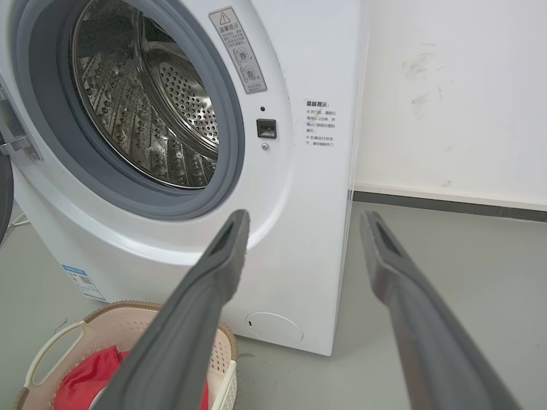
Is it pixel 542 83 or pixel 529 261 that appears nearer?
pixel 542 83

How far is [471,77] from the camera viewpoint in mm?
679

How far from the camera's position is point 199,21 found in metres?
0.284

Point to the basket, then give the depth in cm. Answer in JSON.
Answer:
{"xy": [107, 316], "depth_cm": 54.6}

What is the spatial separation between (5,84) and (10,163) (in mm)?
122

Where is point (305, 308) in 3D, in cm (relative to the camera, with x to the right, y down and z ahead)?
(5.6, 17.9, 47.9)

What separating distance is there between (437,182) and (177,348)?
99.2 cm

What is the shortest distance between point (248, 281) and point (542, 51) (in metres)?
0.868

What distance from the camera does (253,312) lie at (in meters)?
0.531

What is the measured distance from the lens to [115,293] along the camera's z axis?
65.3 cm

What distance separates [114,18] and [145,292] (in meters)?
0.575

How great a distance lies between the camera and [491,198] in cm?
83.0

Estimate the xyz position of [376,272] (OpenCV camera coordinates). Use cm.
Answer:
(3.3, 2.2, 8.7)

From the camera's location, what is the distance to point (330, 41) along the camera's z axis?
0.783ft

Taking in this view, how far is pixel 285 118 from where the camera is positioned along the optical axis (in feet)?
1.014

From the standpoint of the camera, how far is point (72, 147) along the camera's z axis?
1.561ft

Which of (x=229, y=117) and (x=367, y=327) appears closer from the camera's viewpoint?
(x=229, y=117)

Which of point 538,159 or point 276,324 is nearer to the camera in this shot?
point 276,324
